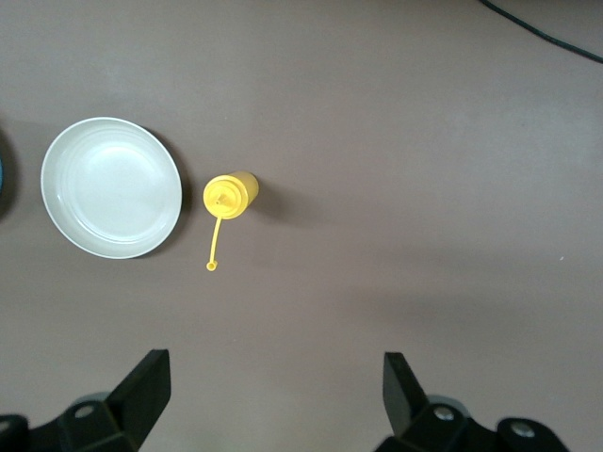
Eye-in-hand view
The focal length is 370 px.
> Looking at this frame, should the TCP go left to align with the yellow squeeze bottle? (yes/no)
yes
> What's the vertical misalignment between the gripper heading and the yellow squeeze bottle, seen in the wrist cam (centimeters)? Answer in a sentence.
The gripper's vertical error to the yellow squeeze bottle, expressed in its own frame, is 7 cm up.
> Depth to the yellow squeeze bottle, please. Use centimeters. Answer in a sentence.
Along the camera's viewing axis, the yellow squeeze bottle is 38 cm out.
